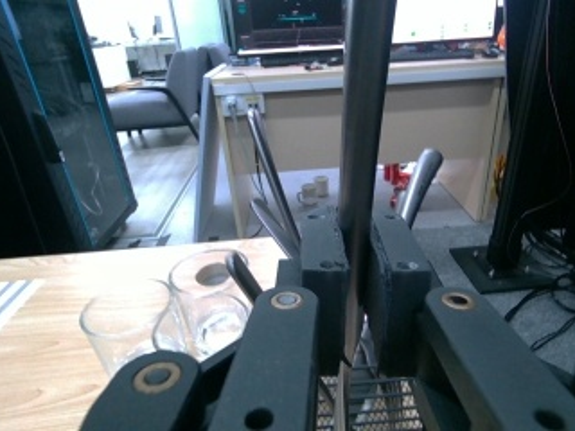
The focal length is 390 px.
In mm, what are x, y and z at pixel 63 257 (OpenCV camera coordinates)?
(-321, 61, 587)

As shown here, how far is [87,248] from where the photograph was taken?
1700 mm

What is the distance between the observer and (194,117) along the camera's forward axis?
11.575 ft

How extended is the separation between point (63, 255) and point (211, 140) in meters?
1.220

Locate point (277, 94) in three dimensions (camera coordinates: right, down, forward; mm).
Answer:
(-36, -490, 1583)

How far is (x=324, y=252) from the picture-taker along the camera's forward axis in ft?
0.268

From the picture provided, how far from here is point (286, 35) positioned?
6.131 feet

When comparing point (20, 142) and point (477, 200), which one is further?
point (477, 200)

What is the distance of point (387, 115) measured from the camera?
5.351ft

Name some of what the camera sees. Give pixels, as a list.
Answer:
- flat grey utensil handle (365, 108)

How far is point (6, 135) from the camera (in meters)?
1.338

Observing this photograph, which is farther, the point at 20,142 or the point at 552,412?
the point at 20,142

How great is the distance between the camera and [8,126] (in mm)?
1337

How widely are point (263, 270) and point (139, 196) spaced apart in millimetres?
2204

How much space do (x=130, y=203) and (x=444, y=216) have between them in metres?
1.656

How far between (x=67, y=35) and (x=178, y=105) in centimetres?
151.9

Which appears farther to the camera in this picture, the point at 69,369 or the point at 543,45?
the point at 543,45

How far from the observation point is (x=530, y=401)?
0.048 meters
